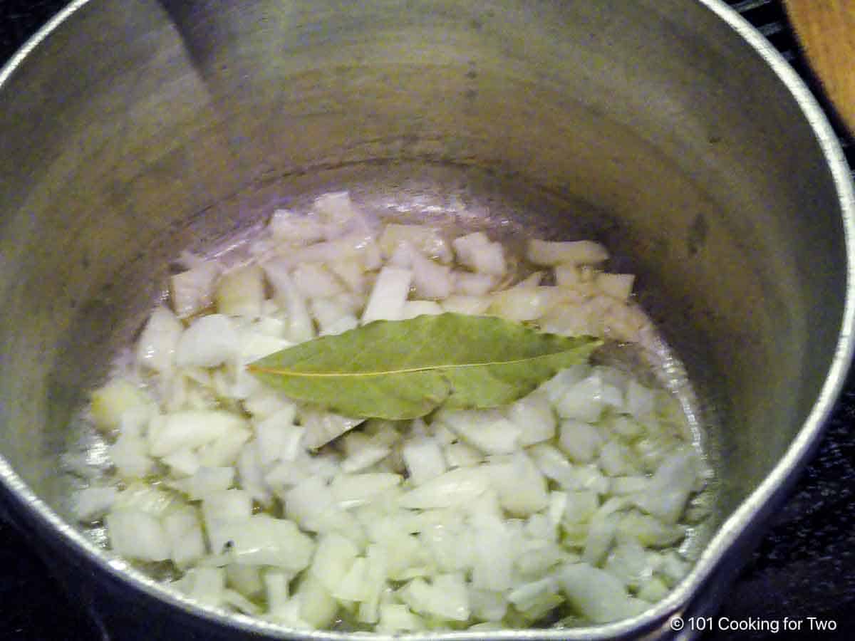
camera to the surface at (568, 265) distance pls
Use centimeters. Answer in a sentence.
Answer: Along the camera's viewing axis, the surface at (568, 265) is 32.1 centimeters out.
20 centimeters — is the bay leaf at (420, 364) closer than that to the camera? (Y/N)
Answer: N
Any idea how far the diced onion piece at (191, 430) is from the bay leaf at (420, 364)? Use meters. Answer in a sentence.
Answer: A straight line from the diced onion piece at (191, 430) to the bay leaf at (420, 364) would be 0.052 meters long.
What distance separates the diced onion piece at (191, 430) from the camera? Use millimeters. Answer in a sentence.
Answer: Looking through the camera, the diced onion piece at (191, 430) is about 284 millimeters away.
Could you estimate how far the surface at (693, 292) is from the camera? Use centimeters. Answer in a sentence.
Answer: The distance between the lens and the surface at (693, 292) is 30.9 centimeters.
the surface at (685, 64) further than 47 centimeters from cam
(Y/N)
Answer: N
